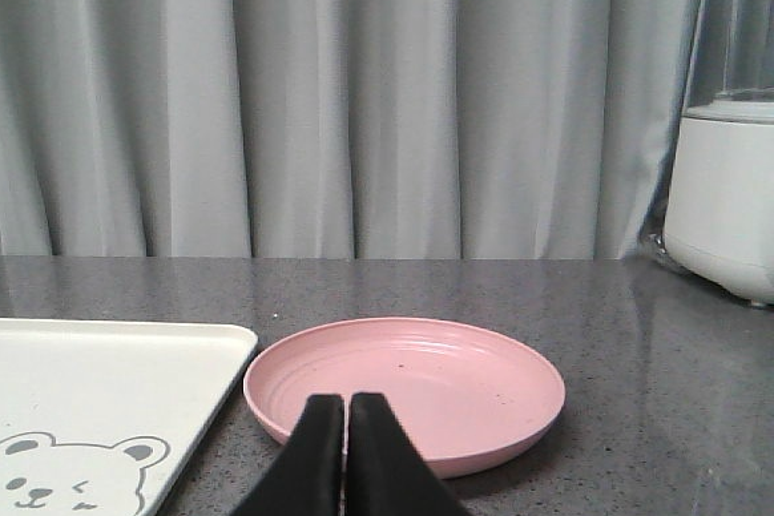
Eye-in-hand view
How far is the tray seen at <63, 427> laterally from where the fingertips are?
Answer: left: 0.173 meters
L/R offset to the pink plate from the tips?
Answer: right: 0.087 meters
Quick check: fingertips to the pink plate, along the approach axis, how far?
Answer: 0.281 meters
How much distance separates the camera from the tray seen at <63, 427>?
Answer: 0.410 meters
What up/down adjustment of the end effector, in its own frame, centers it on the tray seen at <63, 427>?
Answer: down: 0.162 meters
